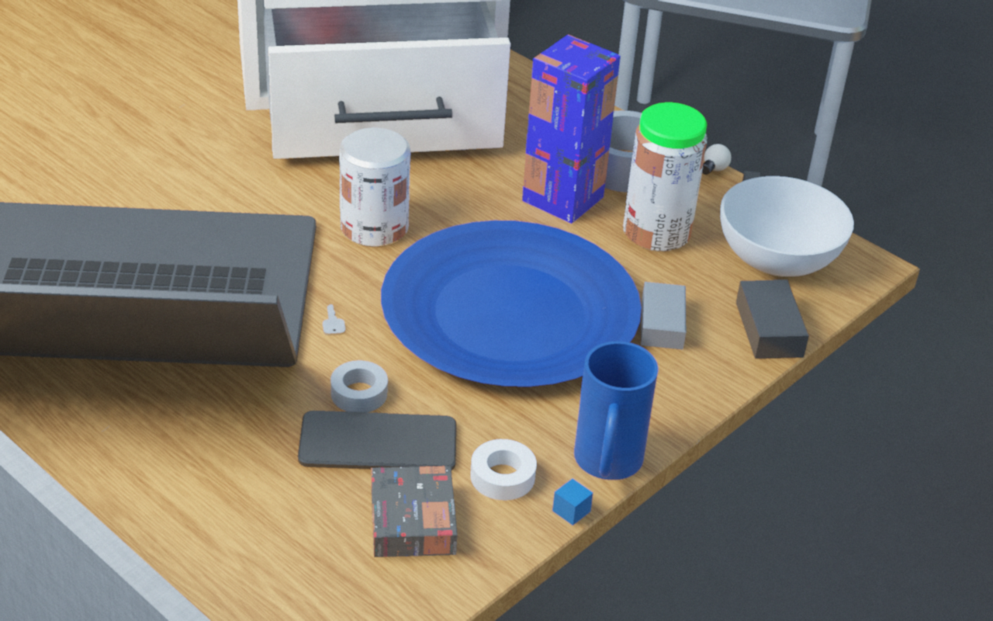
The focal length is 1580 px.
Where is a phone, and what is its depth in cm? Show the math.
Pixel: (376, 440)
Edge pixels: (300, 438), (456, 444)
Span in the image = √((456 − 300)² + (444 − 438)²) = 156 px
Real span ≈ 14.5 cm
Distance = focal length × real span ÷ span in the image = 1580 × 14.5 ÷ 156 = 146.9 cm
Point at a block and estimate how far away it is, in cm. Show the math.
Pixel: (663, 315)
Edge pixels: (641, 314), (685, 316)
Span in the image = √((685 − 641)² + (316 − 314)²) = 44 px
Real span ≈ 4.4 cm
Distance = focal length × real span ÷ span in the image = 1580 × 4.4 ÷ 44 = 158.0 cm
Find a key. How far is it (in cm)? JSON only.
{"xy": [333, 324], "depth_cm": 160.7}
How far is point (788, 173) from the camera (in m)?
3.204
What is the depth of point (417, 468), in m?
1.424
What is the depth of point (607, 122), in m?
1.732
